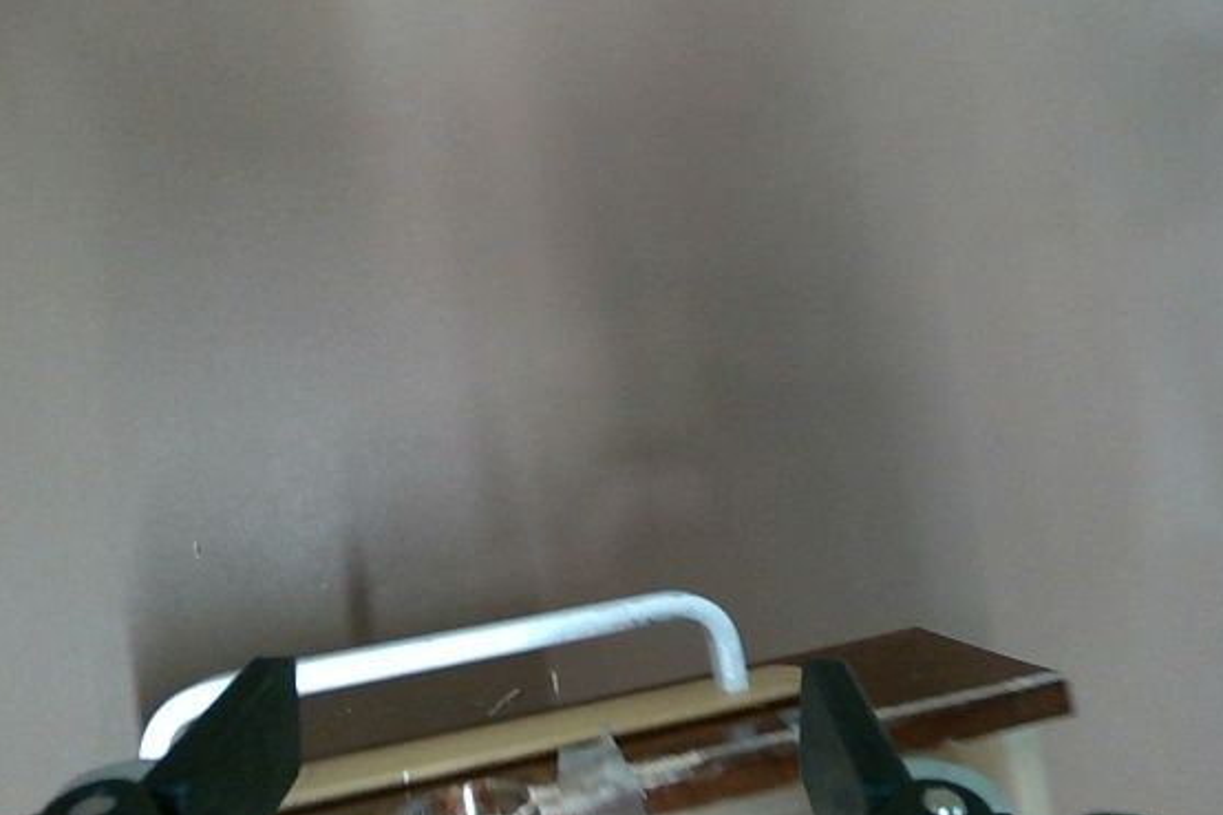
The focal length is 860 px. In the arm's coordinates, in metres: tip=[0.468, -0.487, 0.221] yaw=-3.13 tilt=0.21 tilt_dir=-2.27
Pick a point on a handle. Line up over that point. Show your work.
Handle: pixel (537, 628)
Spot straight below the gripper: (514, 531)
Error right in the image ≈ 0.006 m
Error up in the image ≈ -0.028 m
Image right, in the arm's axes = (cos(yaw), sin(yaw)) = (cos(-3.13), sin(-3.13)) = (-1.000, -0.012)
Image up, in the arm's axes = (-sin(yaw), cos(yaw)) = (0.012, -1.000)
Move = error right · image right + error up · image up = 0.006 · (-1.000, -0.012) + (-0.028) · (0.012, -1.000) = (-0.006, 0.028) m
Target = tip + move = (0.468, -0.487) + (-0.006, 0.028) = (0.462, -0.459) m
Distance to move = √((-0.006)² + 0.028²) = 0.029 m
Lined up to begin with (within 0.02 m)? 0.029 ≥ 0.02, so no
